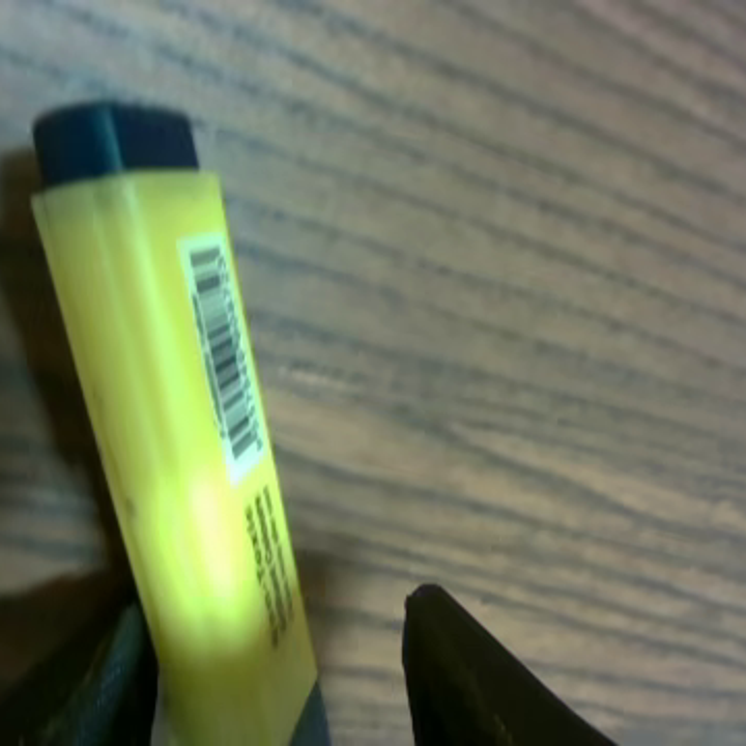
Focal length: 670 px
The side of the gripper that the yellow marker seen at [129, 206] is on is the left.
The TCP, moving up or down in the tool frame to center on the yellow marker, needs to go 6 centimeters up.
